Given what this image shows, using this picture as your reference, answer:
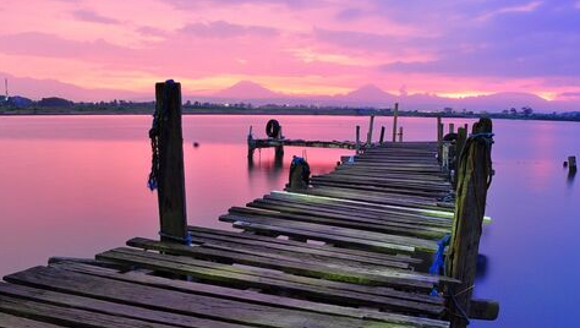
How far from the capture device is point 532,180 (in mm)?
30565

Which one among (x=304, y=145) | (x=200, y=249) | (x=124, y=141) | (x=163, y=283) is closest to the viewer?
(x=163, y=283)

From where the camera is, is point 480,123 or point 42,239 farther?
point 42,239

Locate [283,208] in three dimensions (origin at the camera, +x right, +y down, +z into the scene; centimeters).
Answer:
(-11, 73, 842)

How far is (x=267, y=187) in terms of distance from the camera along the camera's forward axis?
83.6 ft

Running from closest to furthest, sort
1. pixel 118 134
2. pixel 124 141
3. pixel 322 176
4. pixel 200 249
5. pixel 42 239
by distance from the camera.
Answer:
pixel 200 249 → pixel 322 176 → pixel 42 239 → pixel 124 141 → pixel 118 134

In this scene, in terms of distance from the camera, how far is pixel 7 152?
40119 millimetres

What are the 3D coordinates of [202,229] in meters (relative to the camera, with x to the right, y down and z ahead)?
(-1.15, 0.86, 6.81)

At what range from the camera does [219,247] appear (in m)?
5.98

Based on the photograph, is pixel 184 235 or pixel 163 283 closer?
pixel 163 283

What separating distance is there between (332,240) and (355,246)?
0.31 m

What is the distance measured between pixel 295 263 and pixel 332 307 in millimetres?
1257

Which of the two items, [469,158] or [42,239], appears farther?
[42,239]

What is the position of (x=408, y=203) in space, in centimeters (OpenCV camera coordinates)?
(215, 73, 946)

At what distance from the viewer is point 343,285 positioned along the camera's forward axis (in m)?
4.84

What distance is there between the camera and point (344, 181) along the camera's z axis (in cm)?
1188

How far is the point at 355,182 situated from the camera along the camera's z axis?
38.9 feet

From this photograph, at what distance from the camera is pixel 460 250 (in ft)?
17.4

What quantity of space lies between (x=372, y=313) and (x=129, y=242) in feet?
10.8

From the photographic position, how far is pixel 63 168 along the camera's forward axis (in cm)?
3111

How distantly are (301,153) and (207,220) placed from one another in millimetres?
28400

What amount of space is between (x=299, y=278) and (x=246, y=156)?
120ft

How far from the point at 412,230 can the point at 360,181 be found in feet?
15.4
